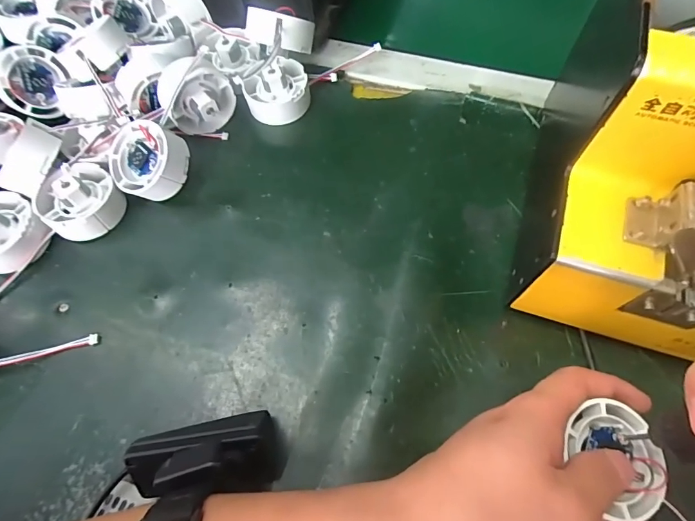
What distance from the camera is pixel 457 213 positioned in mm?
299

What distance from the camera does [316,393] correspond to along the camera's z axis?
9.85 inches

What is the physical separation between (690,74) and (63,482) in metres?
0.36

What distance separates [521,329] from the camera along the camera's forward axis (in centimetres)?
26.5

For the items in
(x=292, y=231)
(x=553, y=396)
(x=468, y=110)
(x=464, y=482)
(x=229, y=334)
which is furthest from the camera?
(x=468, y=110)

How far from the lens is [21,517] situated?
0.23 m

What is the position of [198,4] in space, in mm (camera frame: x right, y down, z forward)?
(-128, -219, 353)

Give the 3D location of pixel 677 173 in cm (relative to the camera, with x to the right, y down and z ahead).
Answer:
(16.0, -4.2, 20.0)

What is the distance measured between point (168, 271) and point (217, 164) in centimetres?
10.0

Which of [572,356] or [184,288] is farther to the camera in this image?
[184,288]

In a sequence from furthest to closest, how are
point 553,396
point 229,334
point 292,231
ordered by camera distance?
point 292,231 > point 229,334 > point 553,396

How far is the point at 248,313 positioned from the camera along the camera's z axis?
27.5 centimetres

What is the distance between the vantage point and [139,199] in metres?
0.32

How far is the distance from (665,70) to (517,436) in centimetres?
15.8

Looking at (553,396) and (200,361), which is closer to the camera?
(553,396)

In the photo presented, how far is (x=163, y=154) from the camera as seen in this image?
294 millimetres

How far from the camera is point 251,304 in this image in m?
0.28

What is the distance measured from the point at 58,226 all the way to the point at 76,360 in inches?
3.80

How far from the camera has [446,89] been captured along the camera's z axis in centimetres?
36.1

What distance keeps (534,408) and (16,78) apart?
0.43 m

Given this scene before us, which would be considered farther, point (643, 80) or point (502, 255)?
point (502, 255)

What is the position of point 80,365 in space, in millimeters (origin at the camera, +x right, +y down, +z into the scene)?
(-170, 67, 262)

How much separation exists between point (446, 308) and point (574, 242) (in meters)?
0.09
